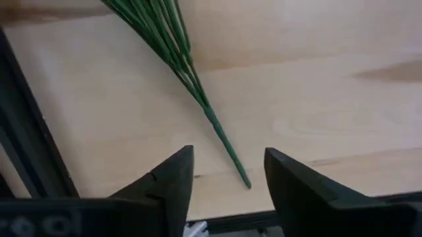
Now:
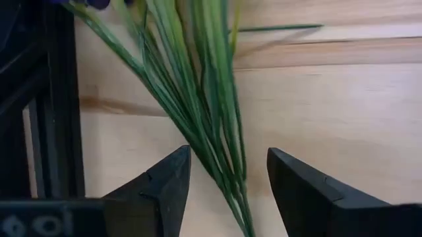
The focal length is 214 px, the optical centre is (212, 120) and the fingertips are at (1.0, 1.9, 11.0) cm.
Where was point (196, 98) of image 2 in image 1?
out of view
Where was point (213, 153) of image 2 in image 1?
[159, 39]
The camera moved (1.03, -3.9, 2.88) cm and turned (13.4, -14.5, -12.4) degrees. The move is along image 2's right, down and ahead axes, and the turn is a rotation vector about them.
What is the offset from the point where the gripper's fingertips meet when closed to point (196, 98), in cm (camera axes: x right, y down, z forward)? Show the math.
Same point in image 1: out of view, so can't triangulate
Estimated depth ≈ 11.8 cm
Right of the camera = (x - centre x) · depth / focal length = (196 - 212) · 11.8 / 214 = -0.9 cm
Down from the camera = (y - centre y) · depth / focal length = (98 - 120) · 11.8 / 214 = -1.2 cm
From the fingertips = (right, down, depth) - fingertips = (-0.9, -1.2, 11.8) - (1.0, 1.9, 11.0) = (-1.9, -3.1, 0.8) cm
If I closed now, would that point be between the fingertips? no
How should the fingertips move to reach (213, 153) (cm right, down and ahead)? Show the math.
Same point in image 1: (159, 39)
Lens distortion: small
Corrected for the turn = (159, 39) rotated by (-13.4, 14.5, 12.4) degrees = (227, 90)
Parallax in y = 90 - 153 = -63 px
Pixels from centre = 90 - 120 = -30 px
Depth = (focal length · move down - pixels from centre · move ahead) / parallax = (214 · (-3.9) - (-30) · 2.88) / (-63) = (-834.6 - (-86.4)) / (-63) = -748.2 / (-63) = 11.9 cm
Right of the camera = (x - centre x) · depth / focal length = (213 - 212) · 11.9 / 214 = 0.1 cm
Down from the camera = (y - centre y) · depth / focal length = (153 - 120) · 11.9 / 214 = 1.8 cm
From the fingertips = (right, down, depth) - fingertips = (0.1, 1.8, 11.9) - (1.0, 1.9, 11.0) = (-0.9, -0.1, 0.9) cm
If I closed now, would that point be between the fingertips? maybe
